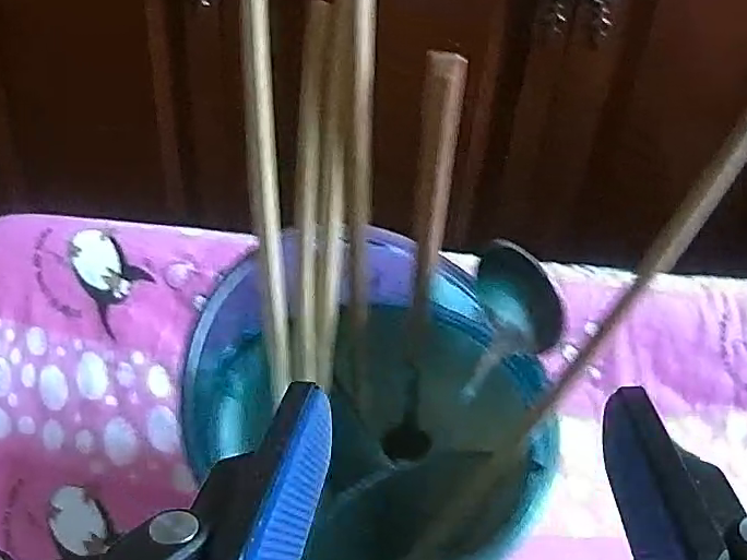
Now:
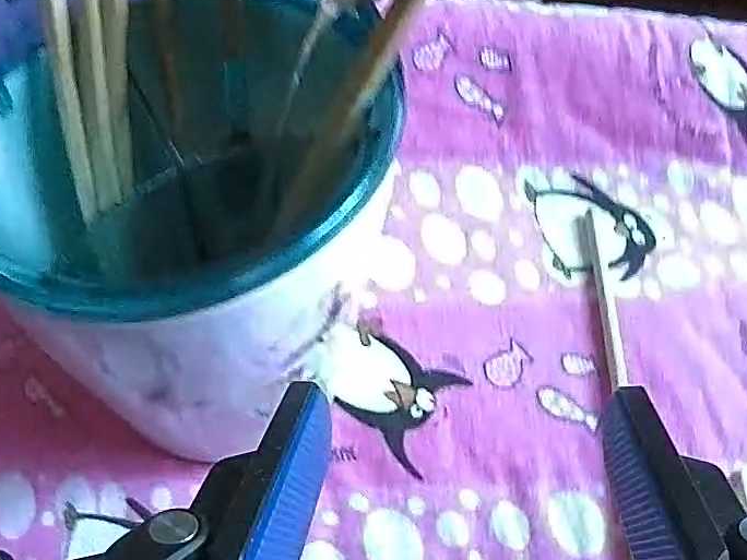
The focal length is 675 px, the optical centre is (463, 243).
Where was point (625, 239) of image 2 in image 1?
hidden
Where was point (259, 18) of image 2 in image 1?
[436, 336]
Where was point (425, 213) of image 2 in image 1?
hidden
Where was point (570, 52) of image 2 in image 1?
[657, 324]
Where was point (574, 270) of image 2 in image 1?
hidden
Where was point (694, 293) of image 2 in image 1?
hidden
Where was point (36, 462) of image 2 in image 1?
out of view
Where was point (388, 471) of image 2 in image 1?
out of view
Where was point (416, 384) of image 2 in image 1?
out of view
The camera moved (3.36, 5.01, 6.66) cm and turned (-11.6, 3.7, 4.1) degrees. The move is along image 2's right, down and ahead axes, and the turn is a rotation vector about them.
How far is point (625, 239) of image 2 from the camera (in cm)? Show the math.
Same point in image 1: hidden, so can't triangulate
Depth by eye: about 28.1 cm
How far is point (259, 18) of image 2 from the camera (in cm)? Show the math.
Same point in image 1: (436, 336)
Lens distortion: too large to triangulate
Depth by eye: about 17.7 cm
